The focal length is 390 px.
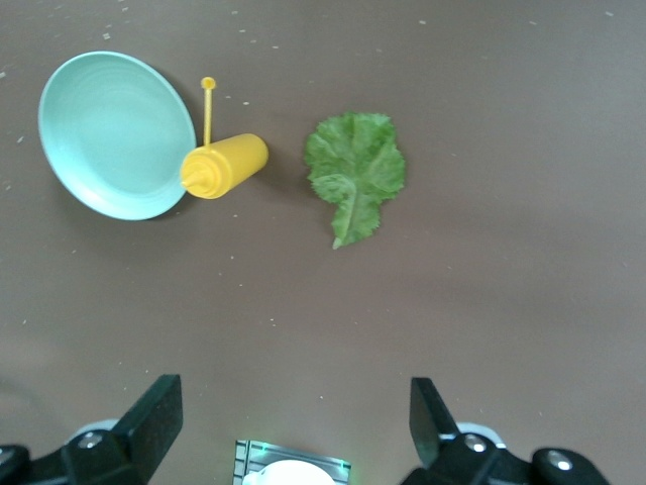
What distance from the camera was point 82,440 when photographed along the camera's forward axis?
0.343ft

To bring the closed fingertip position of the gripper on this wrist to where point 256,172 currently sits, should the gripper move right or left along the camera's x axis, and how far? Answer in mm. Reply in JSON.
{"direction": "left", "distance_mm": 75}

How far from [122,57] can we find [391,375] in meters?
0.53

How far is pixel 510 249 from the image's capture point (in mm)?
489

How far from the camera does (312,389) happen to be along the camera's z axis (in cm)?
59.9

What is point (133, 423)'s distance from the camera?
115 millimetres

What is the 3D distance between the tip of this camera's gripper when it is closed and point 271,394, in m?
0.49

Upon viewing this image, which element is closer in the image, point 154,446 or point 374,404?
point 154,446

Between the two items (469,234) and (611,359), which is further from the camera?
(611,359)

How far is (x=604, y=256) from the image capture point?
0.48 m

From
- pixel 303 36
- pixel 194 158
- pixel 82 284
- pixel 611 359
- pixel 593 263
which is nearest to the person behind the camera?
pixel 194 158

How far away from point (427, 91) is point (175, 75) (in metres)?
0.29

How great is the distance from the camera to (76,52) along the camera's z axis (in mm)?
462

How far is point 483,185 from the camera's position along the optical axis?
1.526 ft

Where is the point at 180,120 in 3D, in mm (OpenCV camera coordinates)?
(-175, -148, 467)

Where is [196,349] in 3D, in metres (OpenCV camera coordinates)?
(-0.198, 0.160, 0.596)

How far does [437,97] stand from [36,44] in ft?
1.57

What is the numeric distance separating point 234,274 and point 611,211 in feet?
1.57

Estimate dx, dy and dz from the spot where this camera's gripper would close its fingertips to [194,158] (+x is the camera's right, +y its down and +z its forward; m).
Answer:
(-0.103, -0.134, 0.174)

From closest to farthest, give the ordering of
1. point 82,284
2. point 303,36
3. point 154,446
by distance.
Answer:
point 154,446
point 303,36
point 82,284

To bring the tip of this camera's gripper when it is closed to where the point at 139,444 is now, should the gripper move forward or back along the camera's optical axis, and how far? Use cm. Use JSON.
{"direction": "back", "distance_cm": 4.8}

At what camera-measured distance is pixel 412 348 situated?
554 mm

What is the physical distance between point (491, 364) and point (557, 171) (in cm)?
27.5

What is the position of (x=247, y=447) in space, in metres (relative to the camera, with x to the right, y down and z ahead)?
(-0.131, 0.342, 0.656)

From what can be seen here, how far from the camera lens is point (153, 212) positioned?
49.7 cm

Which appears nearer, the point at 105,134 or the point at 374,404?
the point at 105,134

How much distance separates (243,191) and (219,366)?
0.925 feet
